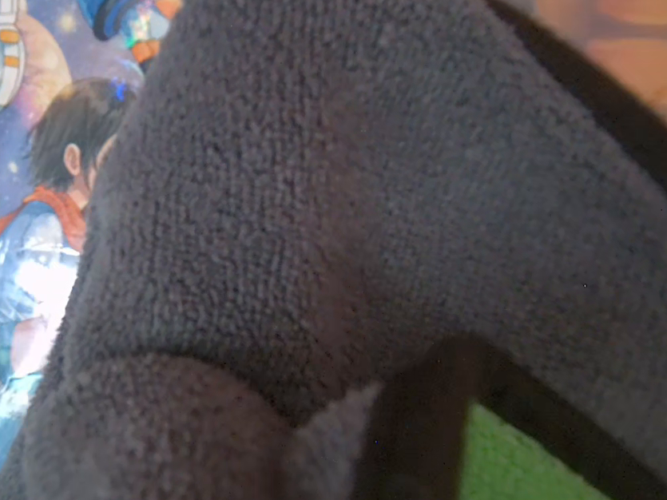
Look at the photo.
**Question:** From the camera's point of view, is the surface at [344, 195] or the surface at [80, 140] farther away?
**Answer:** the surface at [80, 140]

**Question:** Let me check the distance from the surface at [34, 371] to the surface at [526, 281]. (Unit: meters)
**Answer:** ~0.107 m

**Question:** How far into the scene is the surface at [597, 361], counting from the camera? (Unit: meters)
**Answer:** ~0.094 m

